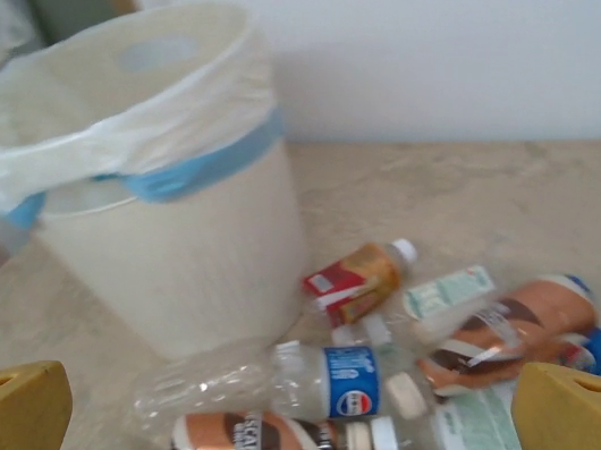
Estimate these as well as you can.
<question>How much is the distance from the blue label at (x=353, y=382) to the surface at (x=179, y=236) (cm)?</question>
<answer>Roughly 18.2 centimeters.</answer>
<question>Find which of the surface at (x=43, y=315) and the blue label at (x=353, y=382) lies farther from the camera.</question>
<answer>My answer is the surface at (x=43, y=315).</answer>
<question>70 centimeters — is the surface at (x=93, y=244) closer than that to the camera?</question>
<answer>Yep</answer>
